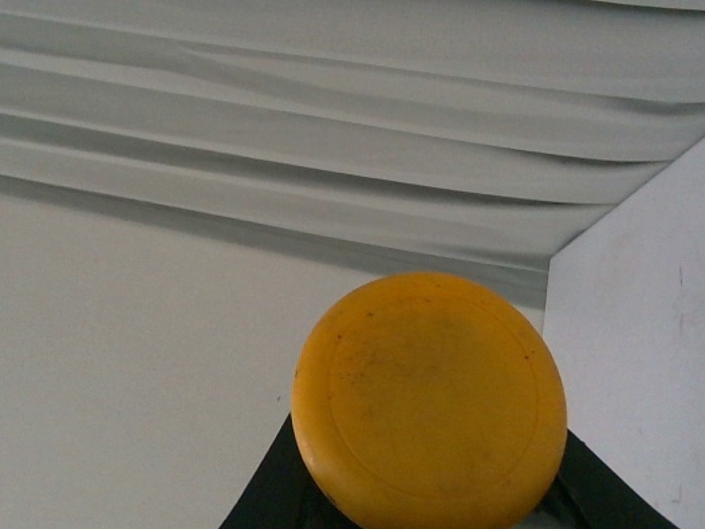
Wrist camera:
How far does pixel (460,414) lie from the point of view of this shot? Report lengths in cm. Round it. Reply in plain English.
7 centimetres or so.
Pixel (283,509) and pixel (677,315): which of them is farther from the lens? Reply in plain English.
Pixel (677,315) is more distant.
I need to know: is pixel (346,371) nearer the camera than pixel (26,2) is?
yes
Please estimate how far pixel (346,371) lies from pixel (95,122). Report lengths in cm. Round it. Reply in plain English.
Approximately 65 centimetres.
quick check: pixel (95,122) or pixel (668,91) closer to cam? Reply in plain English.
The closer one is pixel (668,91).
